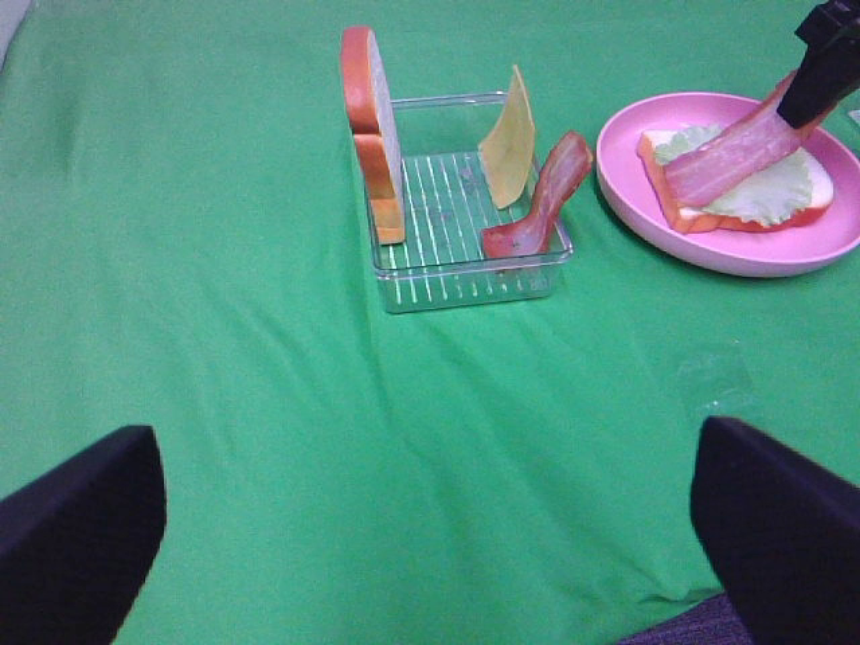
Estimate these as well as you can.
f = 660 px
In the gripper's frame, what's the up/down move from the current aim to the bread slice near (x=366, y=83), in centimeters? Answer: 4.8 up
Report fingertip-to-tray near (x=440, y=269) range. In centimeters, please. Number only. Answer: 32.1
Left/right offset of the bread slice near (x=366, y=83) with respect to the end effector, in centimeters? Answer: 3.3 left
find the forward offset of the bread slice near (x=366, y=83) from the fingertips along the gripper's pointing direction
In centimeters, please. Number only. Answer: 32.7
